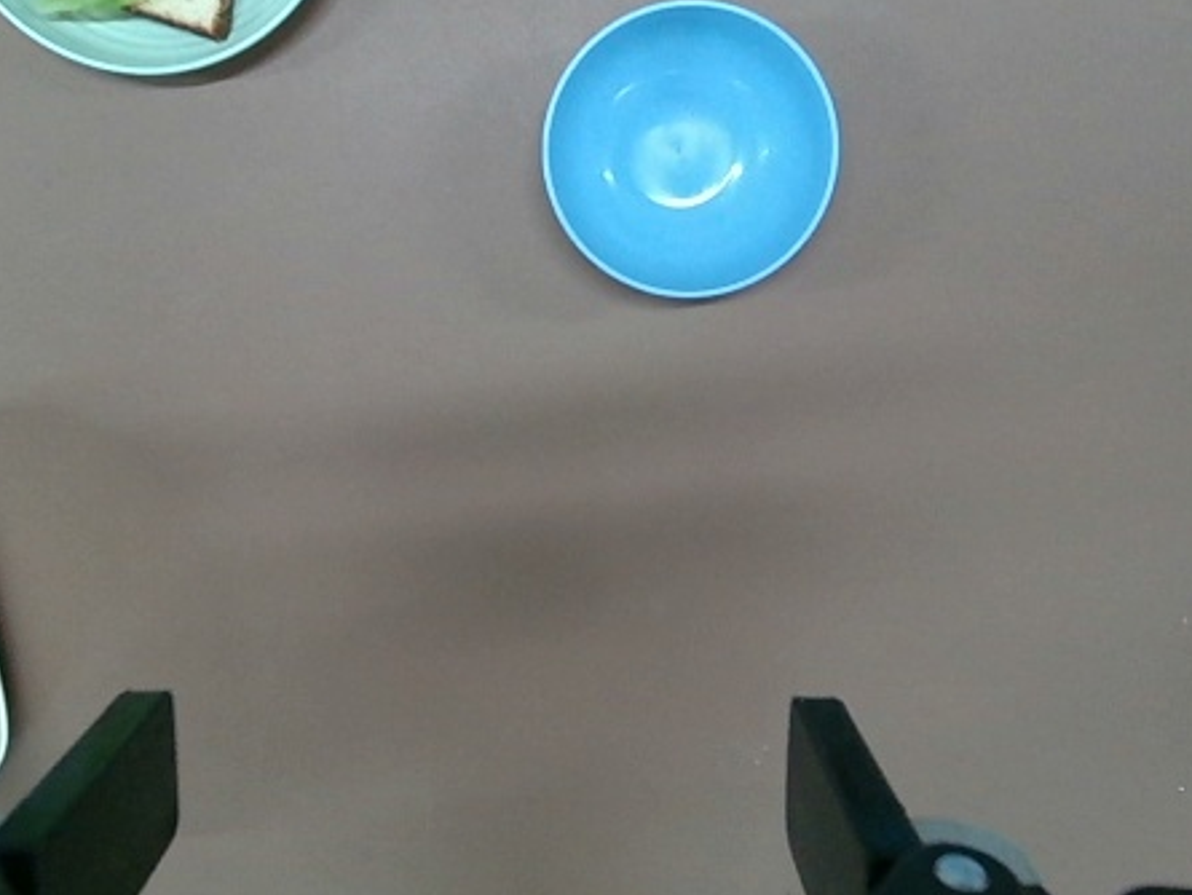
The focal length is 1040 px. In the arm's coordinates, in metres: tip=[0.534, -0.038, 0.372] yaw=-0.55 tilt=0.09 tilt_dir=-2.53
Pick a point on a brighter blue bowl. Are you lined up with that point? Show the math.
Brighter blue bowl: pixel (689, 127)
Going straight down, the gripper lands at: (559, 321)
Offset right in the picture ≈ 0.067 m
Offset up in the picture ≈ 0.097 m
Picture right, in the arm's axes = (cos(yaw), sin(yaw)) = (cos(-0.55), sin(-0.55)) = (0.853, -0.523)
Picture up, in the arm's axes = (-sin(yaw), cos(yaw)) = (0.523, 0.853)
Move = offset right × picture right + offset up × picture up = 0.067 × (0.853, -0.523) + 0.097 × (0.523, 0.853) = (0.108, 0.048) m
Target = tip + move = (0.534, -0.038) + (0.108, 0.048) = (0.642, 0.010) m
Distance to move = √(0.108² + 0.048²) = 0.118 m
Lined up (within 0.02 m)? 0.118 ≥ 0.02, so no
